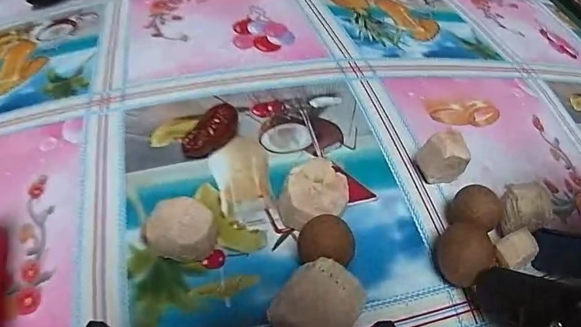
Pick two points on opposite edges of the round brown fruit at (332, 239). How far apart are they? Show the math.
Actual size ≈ 2.0 cm
Edge pixels: (298, 237), (354, 241)
Size in pixels = sqrt((354 - 298)^2 + (241 - 237)^2) = 56 px
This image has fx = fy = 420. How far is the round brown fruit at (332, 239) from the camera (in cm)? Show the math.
Distance = focal length * actual size / size in pixels = 420 * 2.0 / 56 = 15.0 cm
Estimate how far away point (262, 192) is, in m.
0.173
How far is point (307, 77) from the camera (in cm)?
21.5
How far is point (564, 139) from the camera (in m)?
0.195
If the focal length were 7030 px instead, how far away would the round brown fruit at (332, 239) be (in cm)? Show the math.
Distance = focal length * actual size / size in pixels = 7030 * 2.0 / 56 = 251.1 cm
